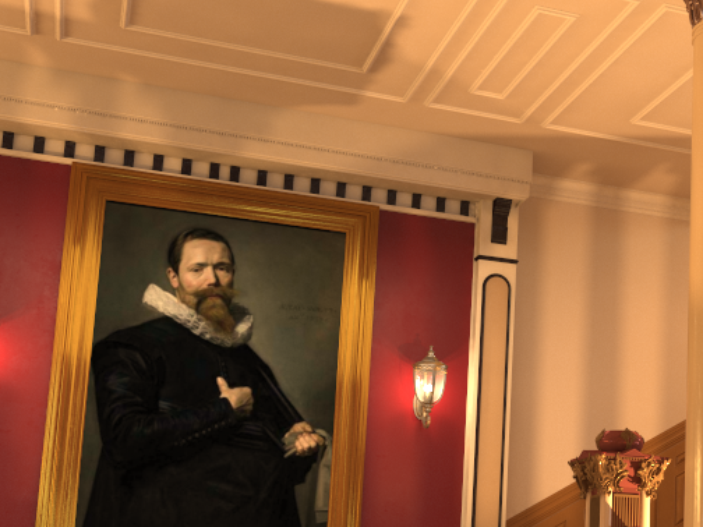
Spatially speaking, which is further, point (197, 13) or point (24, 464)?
point (24, 464)

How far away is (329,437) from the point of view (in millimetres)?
10472

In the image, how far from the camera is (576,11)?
8.60m

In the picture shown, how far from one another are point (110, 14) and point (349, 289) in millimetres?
2952

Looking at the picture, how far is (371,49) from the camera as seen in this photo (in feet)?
31.1

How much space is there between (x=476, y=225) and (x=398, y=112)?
53.7 inches

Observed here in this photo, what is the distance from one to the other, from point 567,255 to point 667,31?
11.0 ft

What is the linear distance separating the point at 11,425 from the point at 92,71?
285 cm

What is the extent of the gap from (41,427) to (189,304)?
1.51 meters

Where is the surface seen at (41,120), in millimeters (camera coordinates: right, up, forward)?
(-2379, 1071, 10276)

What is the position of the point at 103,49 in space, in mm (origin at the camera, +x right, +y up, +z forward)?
(-1841, 1578, 9951)

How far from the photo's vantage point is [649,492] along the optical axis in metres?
7.07

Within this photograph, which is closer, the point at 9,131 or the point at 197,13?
the point at 197,13

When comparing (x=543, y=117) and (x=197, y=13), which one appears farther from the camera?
(x=543, y=117)

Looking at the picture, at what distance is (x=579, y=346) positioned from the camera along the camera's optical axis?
11466 millimetres

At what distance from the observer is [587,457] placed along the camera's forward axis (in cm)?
712

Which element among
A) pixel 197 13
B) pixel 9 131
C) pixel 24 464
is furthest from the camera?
pixel 9 131

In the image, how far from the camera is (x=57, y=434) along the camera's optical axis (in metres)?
9.99

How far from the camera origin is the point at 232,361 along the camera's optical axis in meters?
10.5

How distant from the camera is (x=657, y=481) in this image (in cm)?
709

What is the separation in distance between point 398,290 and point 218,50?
258 centimetres

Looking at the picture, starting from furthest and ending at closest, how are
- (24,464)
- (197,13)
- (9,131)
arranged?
(9,131) → (24,464) → (197,13)

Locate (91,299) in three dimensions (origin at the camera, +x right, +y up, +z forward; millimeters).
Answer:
(-2054, -314, 10340)
